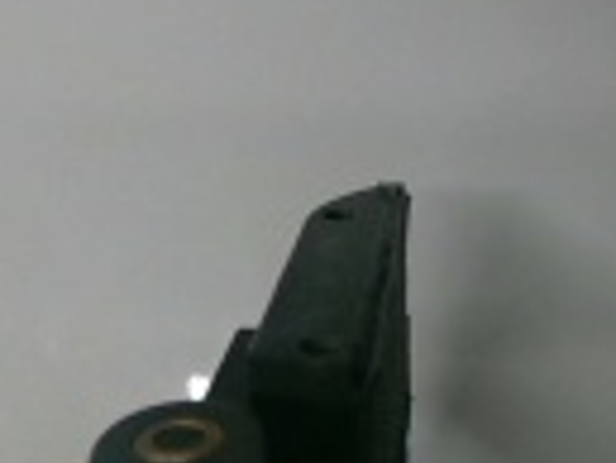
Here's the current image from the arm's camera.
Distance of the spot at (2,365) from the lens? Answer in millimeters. 149 millimeters.
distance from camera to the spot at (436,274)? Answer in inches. 4.2 inches.
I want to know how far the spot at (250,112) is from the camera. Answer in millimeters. 137 millimeters.
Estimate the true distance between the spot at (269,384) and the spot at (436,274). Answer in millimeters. 38 millimeters.
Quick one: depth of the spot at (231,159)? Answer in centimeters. 13.7 centimeters.
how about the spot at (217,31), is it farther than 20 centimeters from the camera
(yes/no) No.
